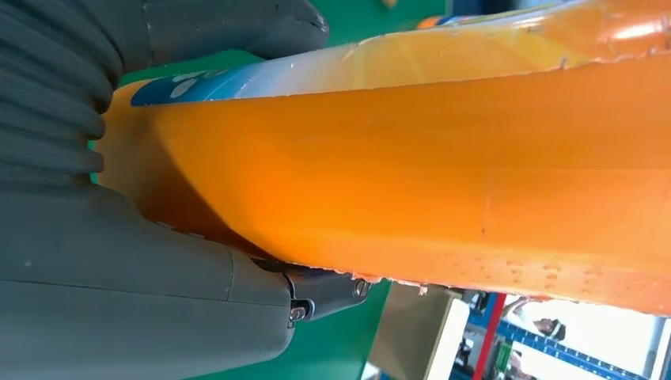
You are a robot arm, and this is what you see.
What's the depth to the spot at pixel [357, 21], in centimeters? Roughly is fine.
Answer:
42 centimeters.
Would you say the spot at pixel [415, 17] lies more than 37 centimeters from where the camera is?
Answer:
Yes.
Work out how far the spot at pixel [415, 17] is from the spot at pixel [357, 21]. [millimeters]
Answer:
160 millimeters.
